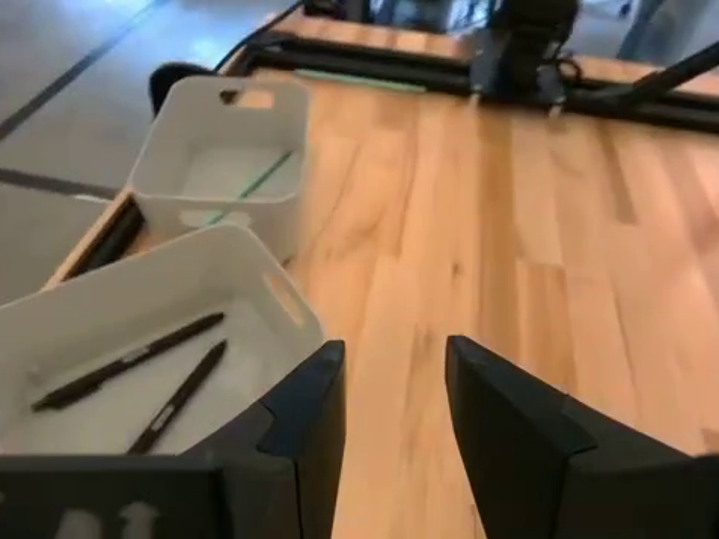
Prompt: depth check: the point at (354, 371) vs the point at (428, 219), which is farther
Response: point at (428, 219)

Prompt: How much more depth does the point at (100, 122) have than the point at (468, 386)? [cm] Round it. Leave out the unit.
Response: 180

Prompt: How far back from the lens is the point at (499, 143)? [cm] Round it. Leave out the unit.
Response: 60

Prompt: The point at (468, 386) is how far from the point at (100, 122)? [cm] Round it. Leave out the unit.
Response: 217

Prompt: What's the depth of the point at (710, 146) in this frame? [cm] Round it. Leave out the unit.
Response: 63

